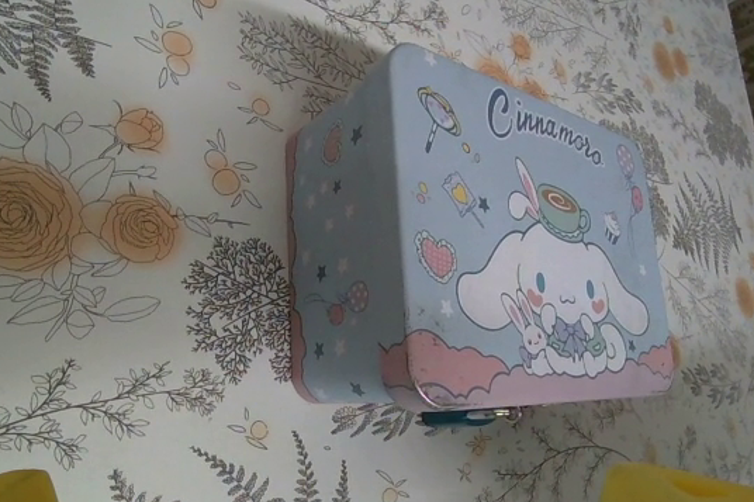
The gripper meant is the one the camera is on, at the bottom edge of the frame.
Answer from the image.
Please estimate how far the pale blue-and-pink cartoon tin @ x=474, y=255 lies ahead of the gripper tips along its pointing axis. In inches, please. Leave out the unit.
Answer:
4.4
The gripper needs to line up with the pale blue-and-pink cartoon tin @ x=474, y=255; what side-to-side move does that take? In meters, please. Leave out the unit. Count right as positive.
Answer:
0.053
